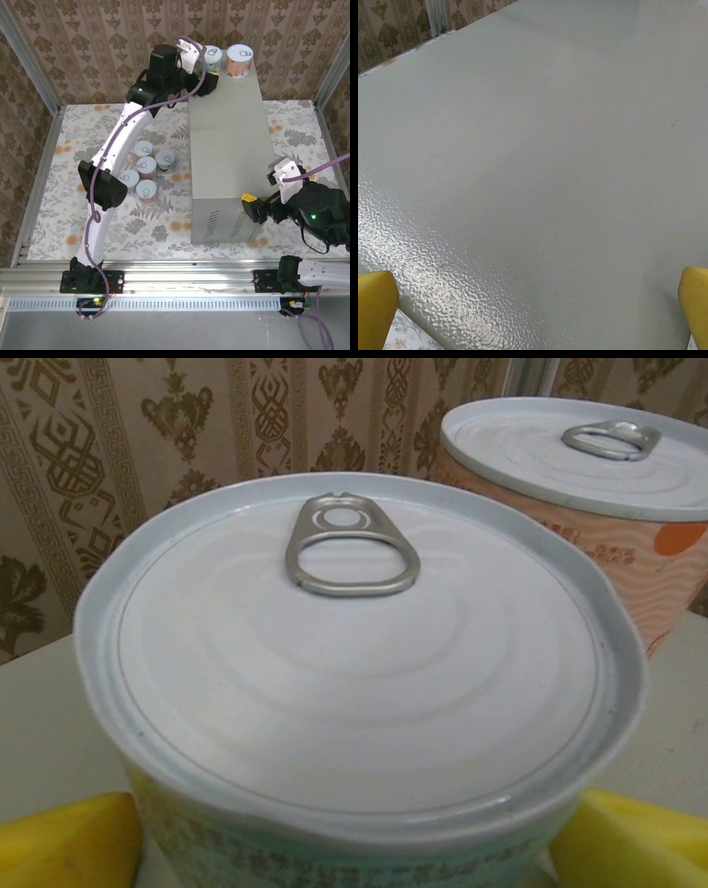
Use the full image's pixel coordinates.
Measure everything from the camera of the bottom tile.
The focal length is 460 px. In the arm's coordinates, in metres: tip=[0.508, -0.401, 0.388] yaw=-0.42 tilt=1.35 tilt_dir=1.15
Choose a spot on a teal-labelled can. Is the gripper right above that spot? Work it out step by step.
Teal-labelled can: pixel (354, 679)
Going straight down, the gripper lands at: (341, 811)
Gap right in the image ≈ 0.000 m
Gap up in the image ≈ -0.013 m (measured parallel to the ground, though from here the point appears above the landing spot)
Image right, in the arm's axes = (cos(yaw), sin(yaw)) = (cos(-0.42), sin(-0.42)) = (0.913, -0.408)
Image up, in the arm's axes = (-sin(yaw), cos(yaw)) = (0.408, 0.913)
Move = gap right × image right + gap up × image up = 0.000 × (0.913, -0.408) + (-0.013) × (0.408, 0.913) = (-0.005, -0.012) m
Goal = tip + move = (0.508, -0.401) + (-0.005, -0.012) = (0.503, -0.413) m
Distance to move = √((-0.005)² + (-0.012)²) = 0.013 m
Lined up (within 0.02 m)? 0.013 < 0.02, so yes
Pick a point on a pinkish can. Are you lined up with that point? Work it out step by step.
Pinkish can: pixel (589, 488)
Going straight down, the gripper lands at: (341, 811)
Gap right in the image ≈ 0.051 m
Gap up in the image ≈ 0.043 m
Image right, in the arm's axes = (cos(yaw), sin(yaw)) = (cos(-0.42), sin(-0.42)) = (0.913, -0.408)
Image up, in the arm's axes = (-sin(yaw), cos(yaw)) = (0.408, 0.913)
Move = gap right × image right + gap up × image up = 0.051 × (0.913, -0.408) + 0.043 × (0.408, 0.913) = (0.064, 0.018) m
Goal = tip + move = (0.508, -0.401) + (0.064, 0.018) = (0.572, -0.383) m
Distance to move = √(0.064² + 0.018²) = 0.066 m
Lined up (within 0.02 m)? 0.066 ≥ 0.02, so no
